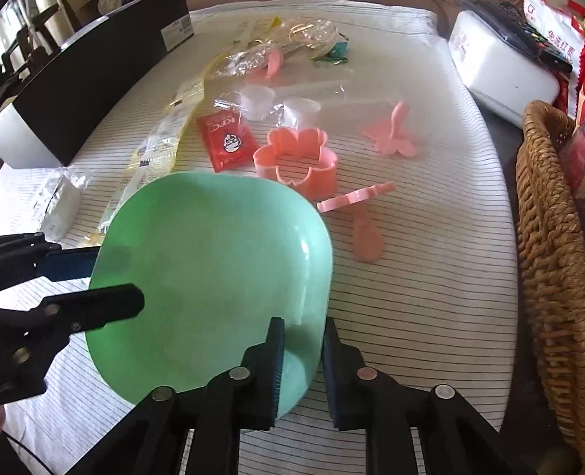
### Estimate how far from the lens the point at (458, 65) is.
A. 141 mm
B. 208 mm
B

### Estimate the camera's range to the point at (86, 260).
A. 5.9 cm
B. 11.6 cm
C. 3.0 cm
B

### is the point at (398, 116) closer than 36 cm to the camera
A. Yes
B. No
A

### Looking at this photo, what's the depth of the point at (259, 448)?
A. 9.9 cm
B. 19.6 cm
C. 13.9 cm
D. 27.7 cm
A

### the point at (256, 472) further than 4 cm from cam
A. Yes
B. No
A

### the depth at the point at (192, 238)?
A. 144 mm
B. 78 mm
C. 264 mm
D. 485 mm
A

